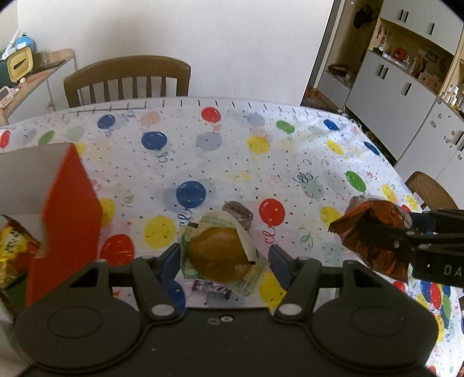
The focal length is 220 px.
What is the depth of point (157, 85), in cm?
65.0
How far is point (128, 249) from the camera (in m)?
0.21
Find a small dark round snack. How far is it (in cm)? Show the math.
Position in the image: (239, 210)
Opposite edges: (226, 201), (251, 223)
Span in pixels = sqrt((251 - 226)^2 + (223 - 201)^2) = 33 px
Actual span ≈ 3.6 cm
Depth = focal length * actual span / span in pixels = 220 * 3.6 / 33 = 24.0 cm
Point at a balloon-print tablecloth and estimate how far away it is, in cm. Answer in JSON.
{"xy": [261, 162], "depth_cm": 33.2}
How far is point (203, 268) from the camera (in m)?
0.13
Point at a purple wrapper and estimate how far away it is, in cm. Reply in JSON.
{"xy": [210, 288], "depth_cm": 20.0}
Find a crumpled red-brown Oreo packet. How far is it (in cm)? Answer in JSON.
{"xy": [383, 211], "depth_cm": 13.6}
